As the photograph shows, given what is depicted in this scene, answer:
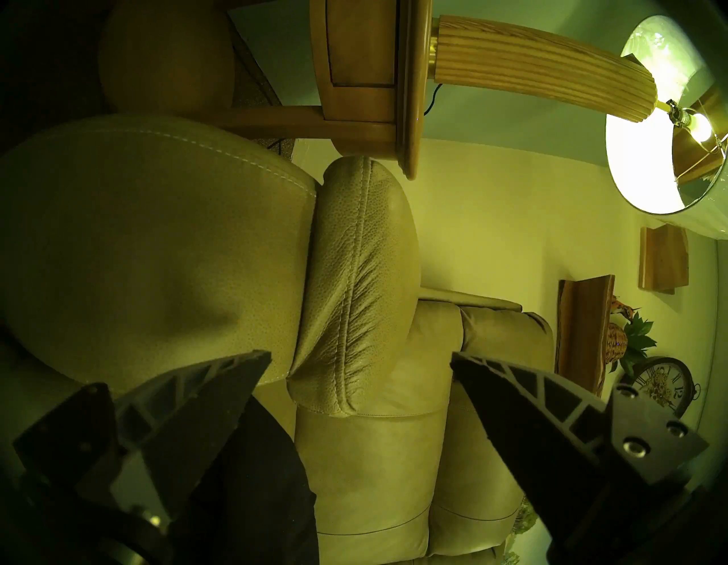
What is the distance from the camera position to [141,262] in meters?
0.109

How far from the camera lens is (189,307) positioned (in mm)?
120

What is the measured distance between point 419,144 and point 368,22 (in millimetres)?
161

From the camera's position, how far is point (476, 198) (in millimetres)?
1211

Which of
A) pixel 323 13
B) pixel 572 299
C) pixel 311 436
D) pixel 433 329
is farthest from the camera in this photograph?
pixel 572 299

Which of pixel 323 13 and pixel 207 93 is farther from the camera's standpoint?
pixel 207 93

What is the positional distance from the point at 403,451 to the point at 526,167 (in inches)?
50.70

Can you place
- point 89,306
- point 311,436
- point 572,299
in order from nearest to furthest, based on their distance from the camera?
point 89,306, point 311,436, point 572,299

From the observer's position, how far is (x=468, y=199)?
121.4 cm

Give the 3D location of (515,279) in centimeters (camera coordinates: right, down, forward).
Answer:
(66.3, -0.5, 115.3)

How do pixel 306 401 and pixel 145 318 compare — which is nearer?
pixel 145 318

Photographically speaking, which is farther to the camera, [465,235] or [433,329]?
[465,235]

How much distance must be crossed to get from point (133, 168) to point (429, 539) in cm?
96.2

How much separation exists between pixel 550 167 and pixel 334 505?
153.0 centimetres

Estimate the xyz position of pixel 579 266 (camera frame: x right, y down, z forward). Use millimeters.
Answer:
(966, -62, 1125)

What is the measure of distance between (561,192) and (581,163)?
213 mm

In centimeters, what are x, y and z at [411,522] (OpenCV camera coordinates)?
(11.8, 58.0, 58.2)

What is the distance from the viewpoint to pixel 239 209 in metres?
0.132

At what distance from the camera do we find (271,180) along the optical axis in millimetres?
144

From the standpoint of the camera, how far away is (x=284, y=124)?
0.371 metres

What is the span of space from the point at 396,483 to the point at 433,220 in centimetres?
100.0

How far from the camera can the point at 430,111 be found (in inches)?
42.47

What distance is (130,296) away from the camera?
0.107 metres
